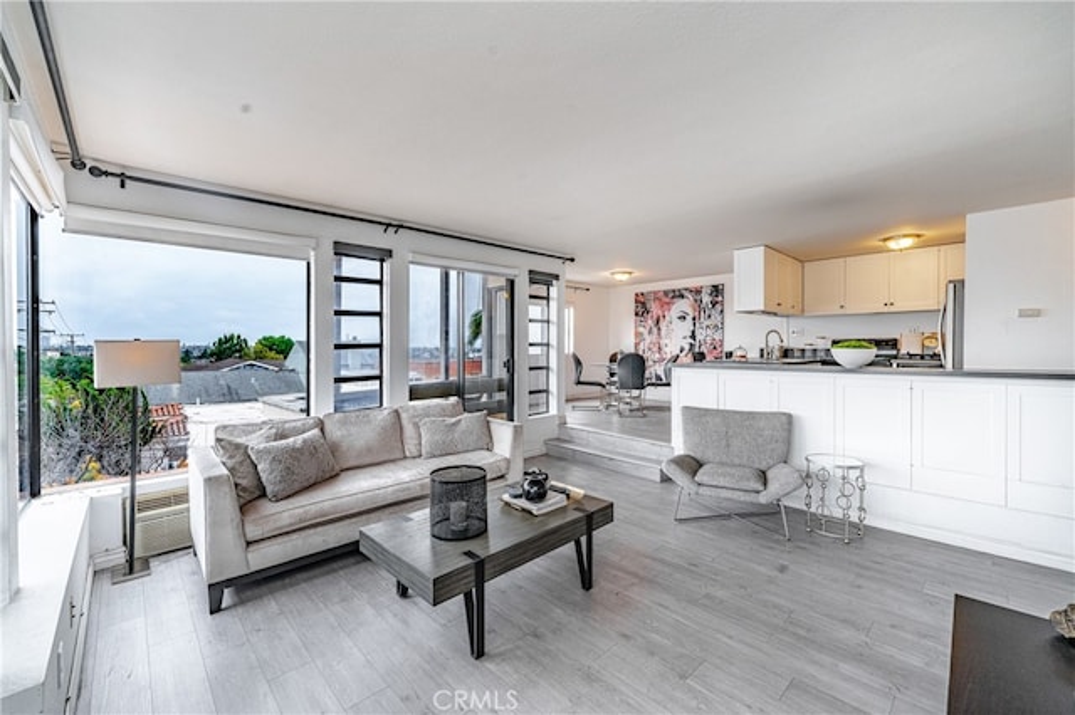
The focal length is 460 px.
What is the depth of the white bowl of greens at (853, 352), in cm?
364.8
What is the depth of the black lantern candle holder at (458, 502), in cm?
239.1
